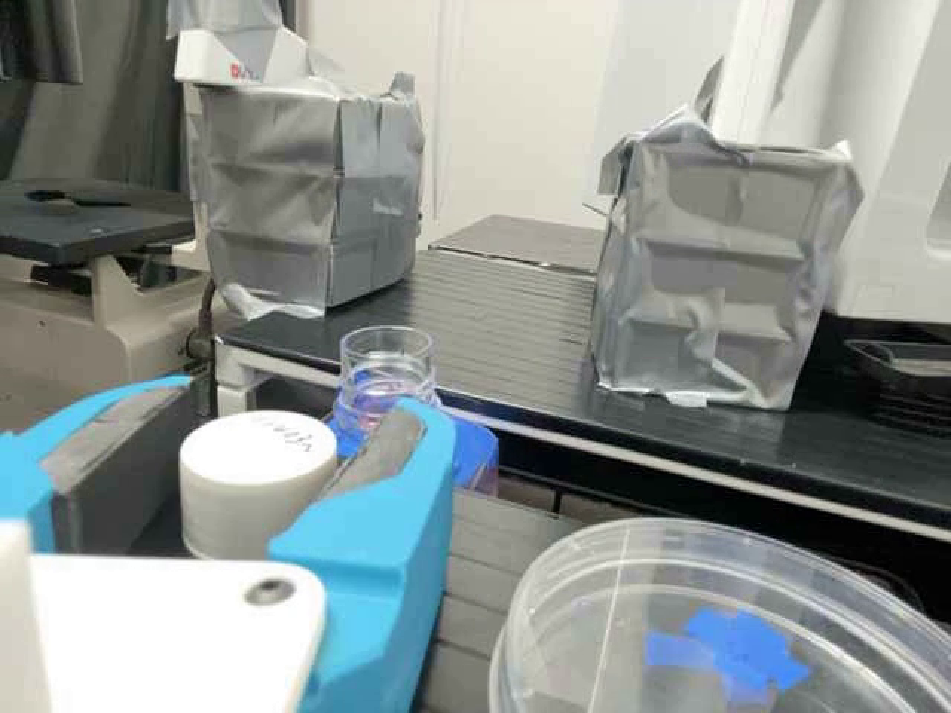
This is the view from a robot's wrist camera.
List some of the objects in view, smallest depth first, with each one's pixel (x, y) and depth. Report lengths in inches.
- clear plastic bottle: [379, 366], 8.9 in
- blue plastic piece: [476, 452], 10.4 in
- silver tape-covered box: [716, 263], 11.0 in
- black plastic tray: [907, 367], 11.5 in
- silver tape-covered box: [309, 187], 13.5 in

